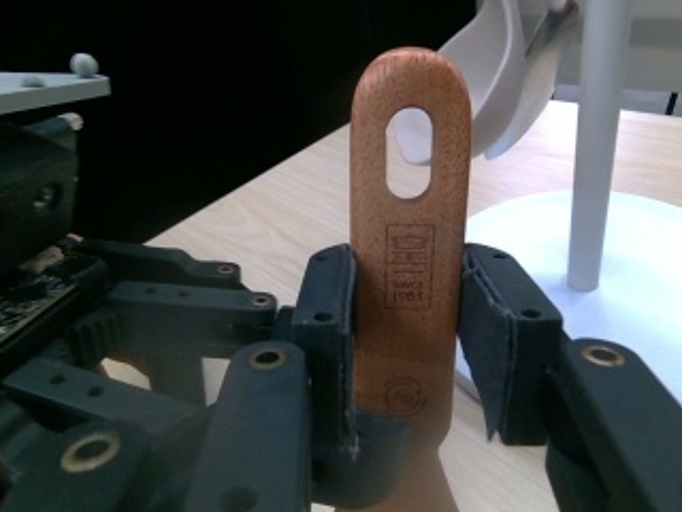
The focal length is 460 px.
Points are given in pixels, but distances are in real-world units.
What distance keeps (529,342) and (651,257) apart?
275mm

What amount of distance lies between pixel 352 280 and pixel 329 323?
0.017 m

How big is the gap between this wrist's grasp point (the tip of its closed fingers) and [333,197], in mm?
357

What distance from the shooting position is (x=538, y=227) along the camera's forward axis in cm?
33.5

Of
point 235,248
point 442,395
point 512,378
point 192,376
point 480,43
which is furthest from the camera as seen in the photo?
point 235,248

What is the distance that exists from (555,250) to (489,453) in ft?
0.495

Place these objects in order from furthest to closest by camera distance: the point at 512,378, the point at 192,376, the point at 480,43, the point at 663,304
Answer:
the point at 663,304, the point at 480,43, the point at 192,376, the point at 512,378

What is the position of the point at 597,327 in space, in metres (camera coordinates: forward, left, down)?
(0.258, -0.148, 0.041)

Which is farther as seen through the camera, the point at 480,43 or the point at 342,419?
the point at 480,43

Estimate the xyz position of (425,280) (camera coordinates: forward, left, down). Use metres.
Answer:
(0.088, -0.016, 0.005)

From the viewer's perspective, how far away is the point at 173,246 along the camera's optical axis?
0.461 metres

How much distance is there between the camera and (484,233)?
0.345 meters

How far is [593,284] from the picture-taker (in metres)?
0.276

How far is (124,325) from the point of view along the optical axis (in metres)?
0.143

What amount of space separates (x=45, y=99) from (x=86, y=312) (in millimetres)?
60

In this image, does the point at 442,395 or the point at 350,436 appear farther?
the point at 442,395

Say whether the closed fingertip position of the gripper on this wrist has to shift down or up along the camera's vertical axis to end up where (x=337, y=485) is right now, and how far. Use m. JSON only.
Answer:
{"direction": "down", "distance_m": 0.041}

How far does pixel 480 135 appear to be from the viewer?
18.4 centimetres

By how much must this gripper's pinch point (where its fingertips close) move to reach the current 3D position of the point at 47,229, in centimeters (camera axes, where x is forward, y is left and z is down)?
(3.1, 10.2, -1.4)

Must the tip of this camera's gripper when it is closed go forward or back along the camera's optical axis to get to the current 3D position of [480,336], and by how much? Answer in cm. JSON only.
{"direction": "back", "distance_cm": 2.8}

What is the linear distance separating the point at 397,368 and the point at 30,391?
79 millimetres

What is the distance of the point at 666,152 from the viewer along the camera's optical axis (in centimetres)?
38.7

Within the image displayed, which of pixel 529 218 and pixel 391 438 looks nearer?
pixel 391 438

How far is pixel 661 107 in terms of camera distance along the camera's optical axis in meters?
1.632

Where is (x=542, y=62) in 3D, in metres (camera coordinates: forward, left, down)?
(0.222, -0.100, -0.095)

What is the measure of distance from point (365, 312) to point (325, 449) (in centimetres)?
2.7

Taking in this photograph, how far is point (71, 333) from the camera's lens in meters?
0.133
